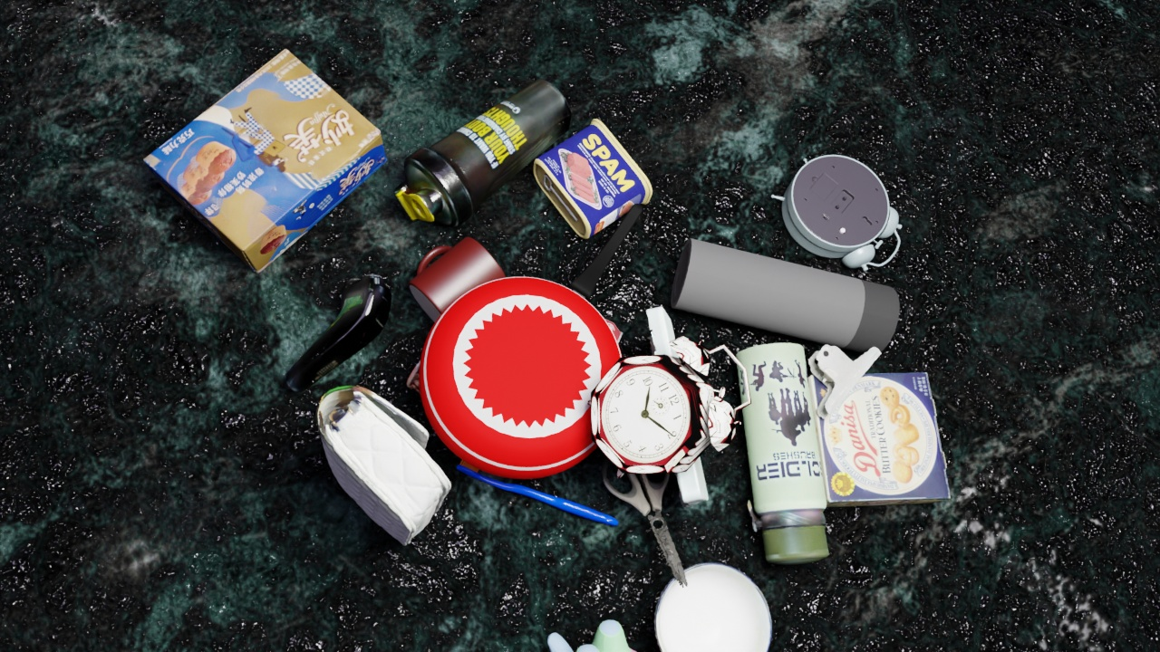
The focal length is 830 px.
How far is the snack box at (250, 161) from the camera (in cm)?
93.4
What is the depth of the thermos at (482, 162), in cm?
95.9
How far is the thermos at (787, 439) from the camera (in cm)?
90.2
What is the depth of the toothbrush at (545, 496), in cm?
88.7
